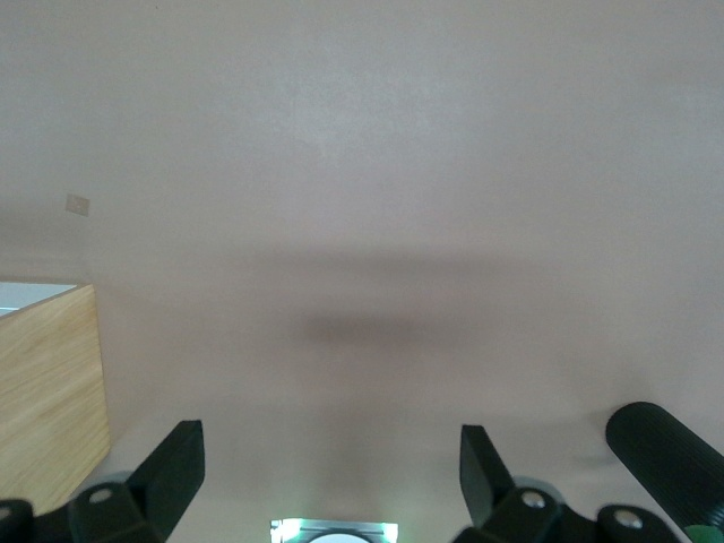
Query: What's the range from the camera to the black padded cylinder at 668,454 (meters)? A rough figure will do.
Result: 0.54 m
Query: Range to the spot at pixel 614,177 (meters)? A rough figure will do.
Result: 0.55 m
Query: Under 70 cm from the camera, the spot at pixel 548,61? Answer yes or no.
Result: yes
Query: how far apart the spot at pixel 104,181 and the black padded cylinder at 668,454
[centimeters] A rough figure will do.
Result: 78 cm
